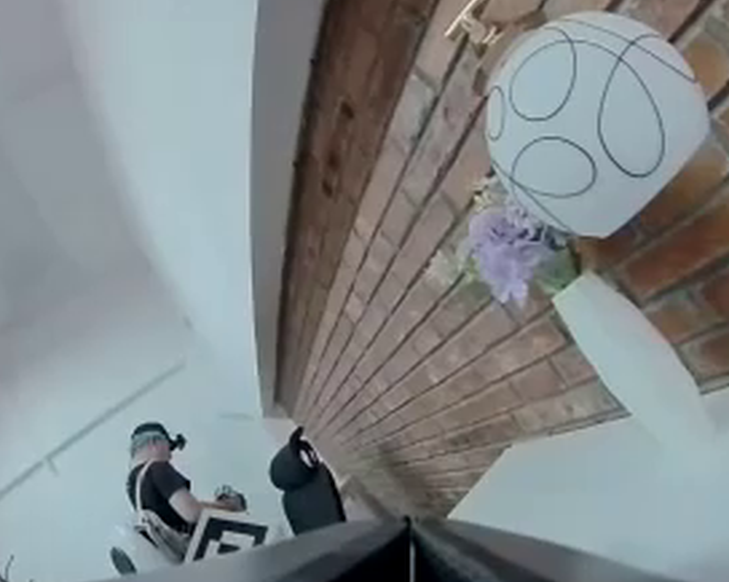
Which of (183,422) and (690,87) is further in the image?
(183,422)

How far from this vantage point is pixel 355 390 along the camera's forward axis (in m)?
1.353

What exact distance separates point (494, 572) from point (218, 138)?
80.3 centimetres

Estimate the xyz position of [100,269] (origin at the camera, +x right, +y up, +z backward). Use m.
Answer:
(-2.168, 0.198, -3.085)

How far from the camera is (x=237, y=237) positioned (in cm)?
94.5

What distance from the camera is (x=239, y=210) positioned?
837mm

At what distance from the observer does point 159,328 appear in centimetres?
306.1

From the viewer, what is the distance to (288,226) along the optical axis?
974 millimetres

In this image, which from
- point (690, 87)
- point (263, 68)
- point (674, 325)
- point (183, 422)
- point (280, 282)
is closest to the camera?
point (690, 87)

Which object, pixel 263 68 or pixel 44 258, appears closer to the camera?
pixel 263 68

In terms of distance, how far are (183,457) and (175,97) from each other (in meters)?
2.616

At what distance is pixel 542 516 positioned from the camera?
17.72 inches

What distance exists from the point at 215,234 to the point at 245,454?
2173 millimetres

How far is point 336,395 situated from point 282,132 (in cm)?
113.7

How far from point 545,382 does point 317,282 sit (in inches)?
27.02

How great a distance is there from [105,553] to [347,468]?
1.883m

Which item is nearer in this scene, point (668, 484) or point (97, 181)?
point (668, 484)

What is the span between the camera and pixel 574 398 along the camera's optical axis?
55.0 centimetres

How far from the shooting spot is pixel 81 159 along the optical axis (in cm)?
222.6

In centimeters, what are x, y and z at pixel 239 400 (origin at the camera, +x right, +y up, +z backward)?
(-93.8, -80.7, -292.1)

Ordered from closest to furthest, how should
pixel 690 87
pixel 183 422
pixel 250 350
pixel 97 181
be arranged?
pixel 690 87 → pixel 250 350 → pixel 97 181 → pixel 183 422

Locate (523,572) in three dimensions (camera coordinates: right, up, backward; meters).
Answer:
(0.032, -0.058, -0.068)

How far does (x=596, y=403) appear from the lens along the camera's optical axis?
518mm
